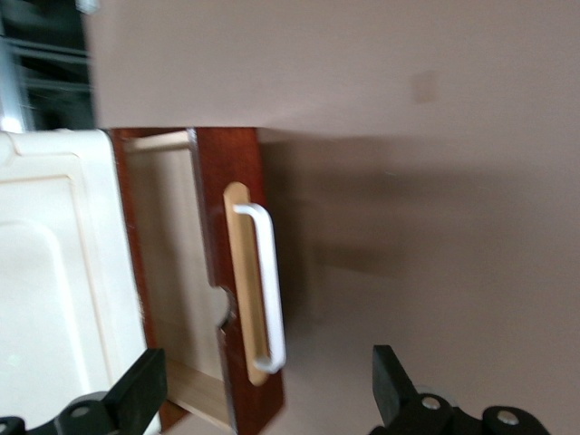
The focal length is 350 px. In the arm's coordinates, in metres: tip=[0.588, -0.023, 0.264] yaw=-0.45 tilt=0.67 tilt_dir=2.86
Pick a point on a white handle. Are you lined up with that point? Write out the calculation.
White handle: at (270, 364)
Where the gripper would land, going straight down: (436, 218)
Offset right in the image ~ -0.109 m
Offset up in the image ~ -0.142 m
Image right, in the arm's axes = (cos(yaw), sin(yaw)) = (cos(-0.45), sin(-0.45)) = (0.900, -0.435)
Image up, in the arm's axes = (-sin(yaw), cos(yaw)) = (0.435, 0.900)
Move = offset right * image right + offset up * image up = -0.109 * (0.900, -0.435) + (-0.142) * (0.435, 0.900) = (-0.160, -0.080) m
Goal = tip + move = (0.588, -0.023) + (-0.160, -0.080) = (0.428, -0.103) m
Distance to move = sqrt((-0.160)**2 + (-0.080)**2) = 0.179 m
Lined up (within 0.02 m)? 0.179 >= 0.02, so no
